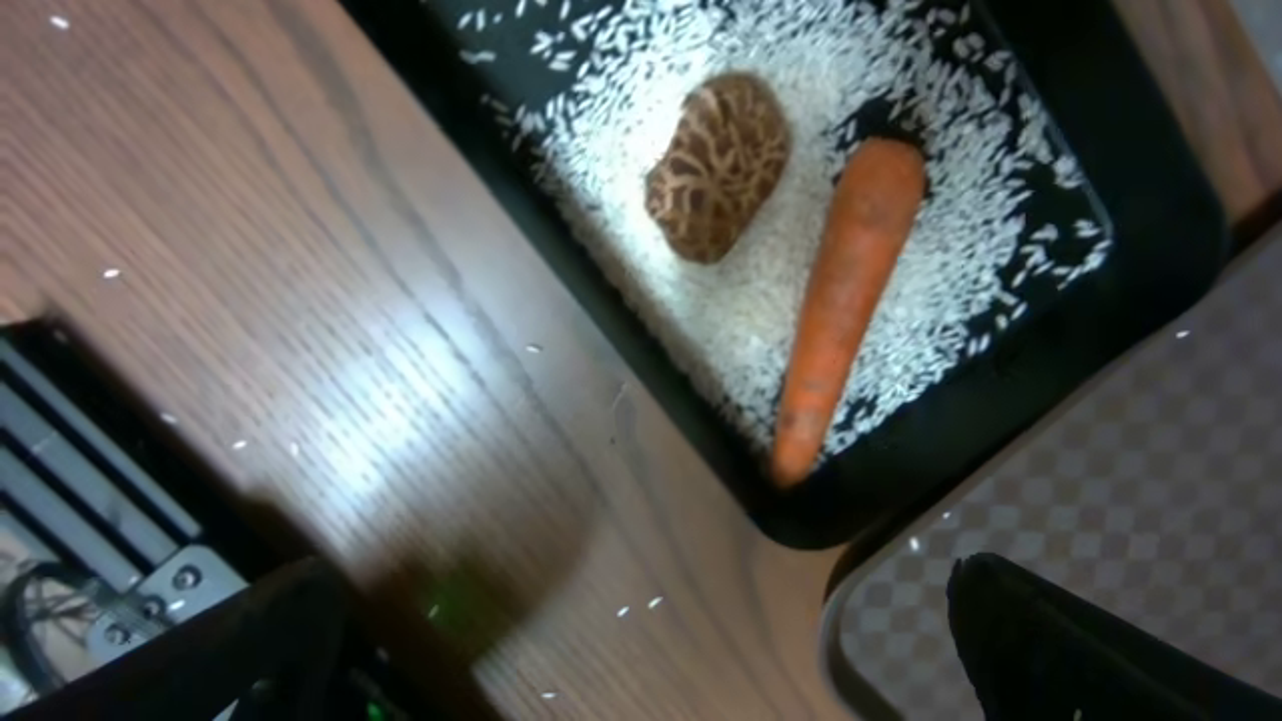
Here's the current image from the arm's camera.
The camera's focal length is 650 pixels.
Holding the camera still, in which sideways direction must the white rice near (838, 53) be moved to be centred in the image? left
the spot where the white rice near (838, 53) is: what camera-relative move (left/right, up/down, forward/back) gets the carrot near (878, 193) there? 0 inches to the left; 2 inches up; 1 inch forward
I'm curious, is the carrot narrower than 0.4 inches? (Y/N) N
